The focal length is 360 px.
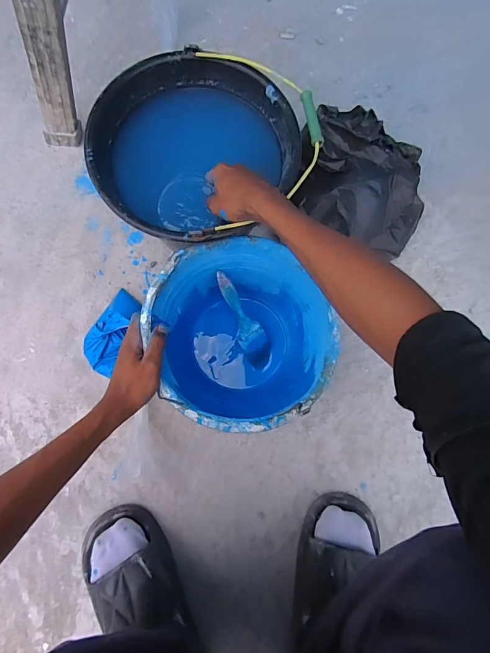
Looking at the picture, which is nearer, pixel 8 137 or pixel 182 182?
pixel 182 182

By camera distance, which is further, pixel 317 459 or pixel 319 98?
pixel 319 98

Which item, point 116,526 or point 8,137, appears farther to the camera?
point 8,137

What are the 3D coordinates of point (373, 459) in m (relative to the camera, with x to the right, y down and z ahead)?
(0.208, 0.216, 0.595)

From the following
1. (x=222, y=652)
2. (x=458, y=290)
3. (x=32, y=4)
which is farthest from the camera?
(x=458, y=290)

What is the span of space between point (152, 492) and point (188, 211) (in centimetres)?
43.9

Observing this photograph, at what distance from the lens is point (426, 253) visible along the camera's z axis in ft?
2.199

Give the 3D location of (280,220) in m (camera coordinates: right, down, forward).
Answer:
(0.037, -0.110, 0.373)

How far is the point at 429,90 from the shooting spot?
71.6cm

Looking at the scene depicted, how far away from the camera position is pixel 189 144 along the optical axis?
0.623m

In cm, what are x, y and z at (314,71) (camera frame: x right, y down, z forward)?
(14.2, -52.7, 73.5)

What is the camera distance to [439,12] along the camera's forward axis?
759mm

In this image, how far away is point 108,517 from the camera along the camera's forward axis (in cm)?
54.7

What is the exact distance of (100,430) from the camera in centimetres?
39.6

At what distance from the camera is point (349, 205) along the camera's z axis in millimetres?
575

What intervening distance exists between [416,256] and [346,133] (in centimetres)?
25.7

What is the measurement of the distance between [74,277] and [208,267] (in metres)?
0.261

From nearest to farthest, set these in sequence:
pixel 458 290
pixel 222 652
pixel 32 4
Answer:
pixel 32 4
pixel 222 652
pixel 458 290

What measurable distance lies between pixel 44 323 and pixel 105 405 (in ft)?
0.936

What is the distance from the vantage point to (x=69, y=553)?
22.14 inches

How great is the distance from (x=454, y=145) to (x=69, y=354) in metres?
0.802

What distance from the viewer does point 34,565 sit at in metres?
0.556

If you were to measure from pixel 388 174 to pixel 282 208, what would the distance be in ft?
0.992
